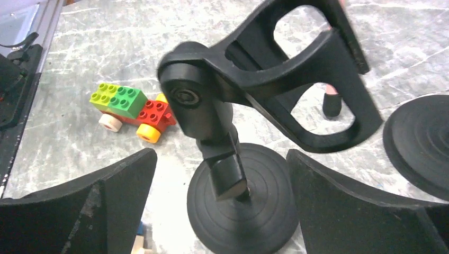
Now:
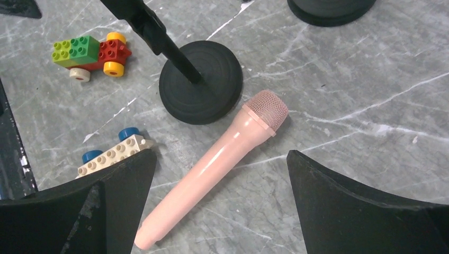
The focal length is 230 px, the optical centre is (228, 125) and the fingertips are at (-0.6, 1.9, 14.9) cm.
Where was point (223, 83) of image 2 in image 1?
[274, 221]
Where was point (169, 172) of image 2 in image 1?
out of view
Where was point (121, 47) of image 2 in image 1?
[167, 115]
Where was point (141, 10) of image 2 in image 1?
[224, 135]
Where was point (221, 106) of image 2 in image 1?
[261, 251]
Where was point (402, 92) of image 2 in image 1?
out of view
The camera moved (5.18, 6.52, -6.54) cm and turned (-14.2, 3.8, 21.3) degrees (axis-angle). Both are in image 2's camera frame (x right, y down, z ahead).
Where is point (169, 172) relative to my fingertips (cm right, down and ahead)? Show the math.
Match in image 1: out of view, so can't triangulate
Depth by eye: about 30.1 cm
Right of the camera = (x - centre x) * depth / focal length = (169 - 228) * 30.1 / 230 = -7.7 cm
Down from the camera = (y - centre y) * depth / focal length = (172 - 125) * 30.1 / 230 = 6.2 cm
Offset = (right, down, depth) - fingertips = (-7.7, 6.2, 30.1) - (-0.6, 1.9, 14.9) = (-7.1, 4.3, 15.2) cm
Between the fingers? no
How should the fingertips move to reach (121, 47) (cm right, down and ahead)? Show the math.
Match in image 1: (167, 115)
Lens distortion: small
With the camera's turn undone = (167, 115) rotated by (14.2, -3.8, -21.3) degrees = (138, 84)
Shift in y = 84 - 47 = 37 px
Pixels from centre = 84 - 125 = -41 px
Depth = (focal length * move down - pixels from centre * move ahead) / shift = (230 * 6.52 - (-41) * (-6.54)) / 37 = (1499.6 - 268.14) / 37 = 1231.46 / 37 = 33.3 cm
Right of the camera: about -15.6 cm
Down from the camera: about -11.4 cm
Offset = (right, down, depth) - fingertips = (-15.6, -11.4, 33.3) - (-0.6, 1.9, 14.9) = (-15.0, -13.3, 18.4) cm
Between the fingers? no
